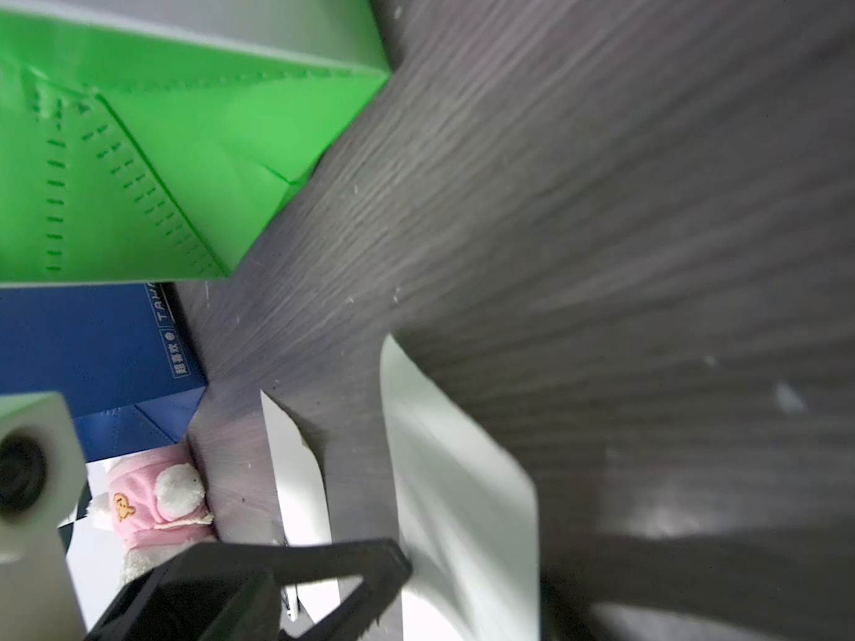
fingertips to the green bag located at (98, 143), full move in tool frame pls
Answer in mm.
Move the gripper 78 mm left, 85 mm up and 51 mm forward.
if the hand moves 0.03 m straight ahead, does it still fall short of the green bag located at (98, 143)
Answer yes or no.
yes
